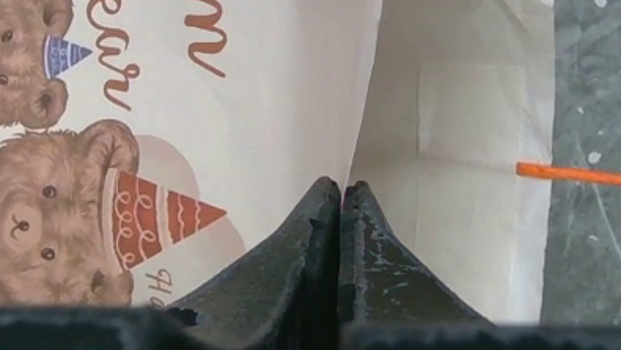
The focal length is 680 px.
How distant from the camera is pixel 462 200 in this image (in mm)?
241

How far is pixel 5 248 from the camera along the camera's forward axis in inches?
9.43

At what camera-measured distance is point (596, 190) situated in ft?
1.263

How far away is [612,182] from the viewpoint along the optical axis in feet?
1.261

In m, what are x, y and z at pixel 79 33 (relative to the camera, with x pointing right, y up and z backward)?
(-0.077, 0.048, -0.231)

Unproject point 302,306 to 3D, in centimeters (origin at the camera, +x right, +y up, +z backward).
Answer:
(-0.1, -1.7, -8.8)

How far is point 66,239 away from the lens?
0.761 ft

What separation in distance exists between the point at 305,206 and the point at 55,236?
0.137 metres

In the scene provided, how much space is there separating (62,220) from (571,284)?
0.278 meters

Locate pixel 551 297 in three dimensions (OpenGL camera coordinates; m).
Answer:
(0.136, -0.069, -0.380)

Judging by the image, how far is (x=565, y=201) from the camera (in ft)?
1.257

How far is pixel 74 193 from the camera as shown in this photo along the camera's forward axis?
0.231 meters

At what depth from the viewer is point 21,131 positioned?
23.7cm

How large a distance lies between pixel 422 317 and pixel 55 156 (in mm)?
184

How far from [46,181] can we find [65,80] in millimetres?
34

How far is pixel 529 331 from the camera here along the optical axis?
34 mm
